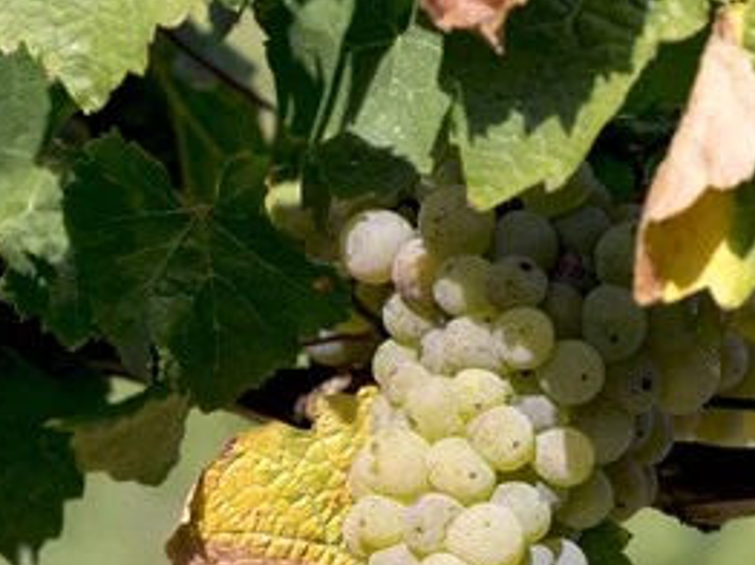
The green leaf at 191,275 is approximately sixty-four millimetres in width.
The green leaf at 191,275 has a depth from the camera of six hundred eighty-eight millimetres.
As far as I can tell, the grape bunch at 520,410 is six hundred fifty-nine millimetres from the camera.
